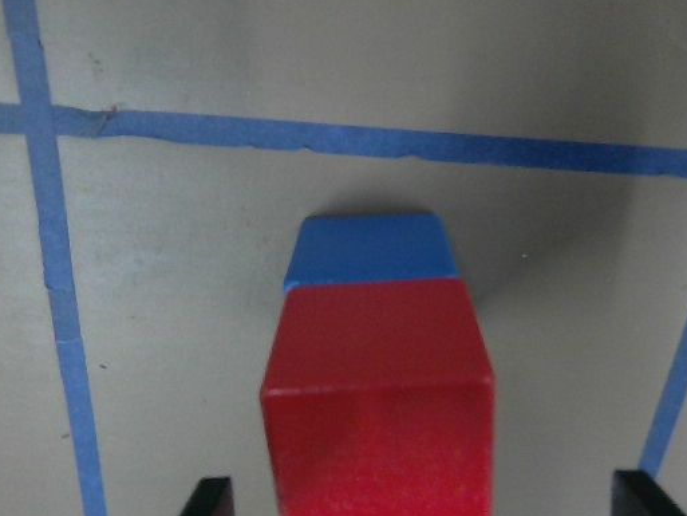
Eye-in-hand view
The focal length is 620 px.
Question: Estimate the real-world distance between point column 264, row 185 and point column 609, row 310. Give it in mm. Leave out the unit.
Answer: 135

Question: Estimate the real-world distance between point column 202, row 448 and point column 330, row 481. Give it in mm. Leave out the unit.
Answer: 144

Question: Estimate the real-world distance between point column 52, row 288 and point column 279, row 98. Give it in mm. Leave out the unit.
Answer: 111

